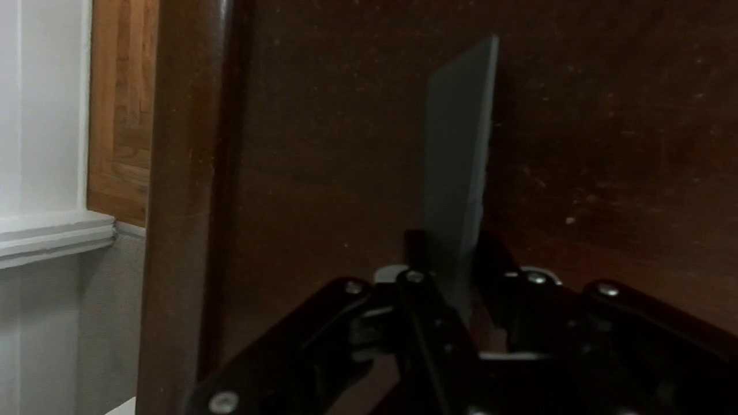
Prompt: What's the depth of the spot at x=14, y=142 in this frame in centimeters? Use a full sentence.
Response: The picture puts the spot at x=14, y=142 at a depth of 114.2 cm.

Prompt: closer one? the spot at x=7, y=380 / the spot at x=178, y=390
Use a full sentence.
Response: Comparing the spot at x=7, y=380 and the spot at x=178, y=390, the smaller distance from the camera belongs to the spot at x=178, y=390.

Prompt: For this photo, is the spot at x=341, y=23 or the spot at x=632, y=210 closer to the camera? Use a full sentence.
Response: Between the spot at x=632, y=210 and the spot at x=341, y=23, the nearer to the camera turns out to be the spot at x=632, y=210.

